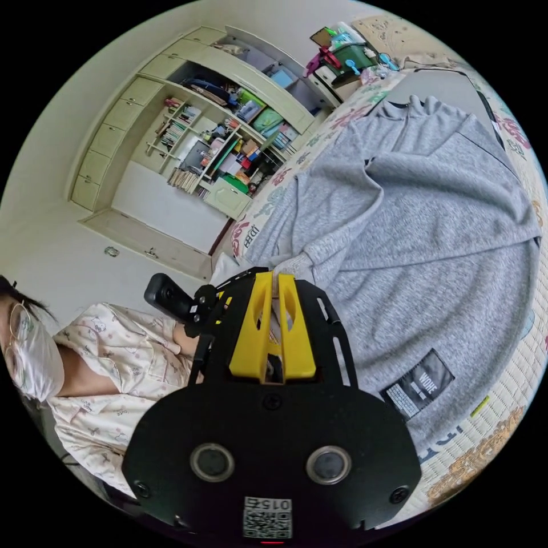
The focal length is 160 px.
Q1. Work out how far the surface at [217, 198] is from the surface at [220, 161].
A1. About 2.7 feet apart.

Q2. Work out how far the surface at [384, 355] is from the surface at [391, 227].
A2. About 0.9 feet apart.

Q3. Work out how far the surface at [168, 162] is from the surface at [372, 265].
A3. About 15.0 feet apart.

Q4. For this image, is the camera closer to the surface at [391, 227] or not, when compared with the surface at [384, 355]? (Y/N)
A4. N.

